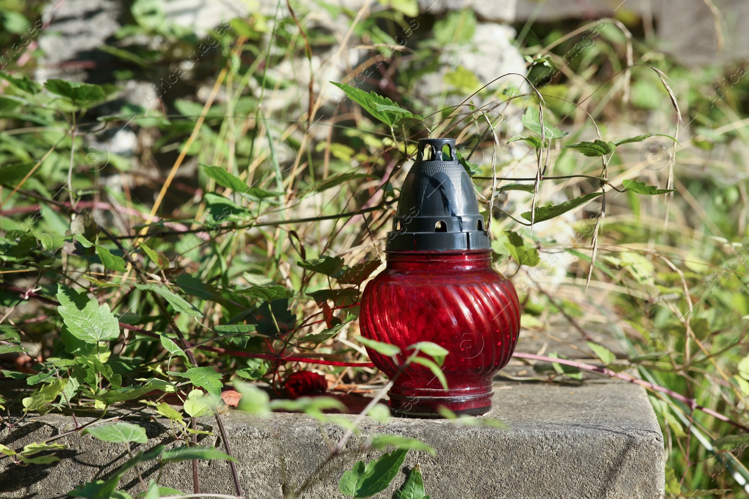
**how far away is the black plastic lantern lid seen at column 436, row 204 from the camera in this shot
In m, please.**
Approx. 0.672 metres.

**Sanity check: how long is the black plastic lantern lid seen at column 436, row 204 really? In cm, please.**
Approx. 8.5 centimetres.

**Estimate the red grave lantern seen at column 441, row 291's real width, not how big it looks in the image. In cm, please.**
Approx. 11.5 centimetres.

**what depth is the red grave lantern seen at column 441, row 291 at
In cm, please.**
Approx. 67.3 centimetres.

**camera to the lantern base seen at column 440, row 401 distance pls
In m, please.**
Approx. 0.685 metres.

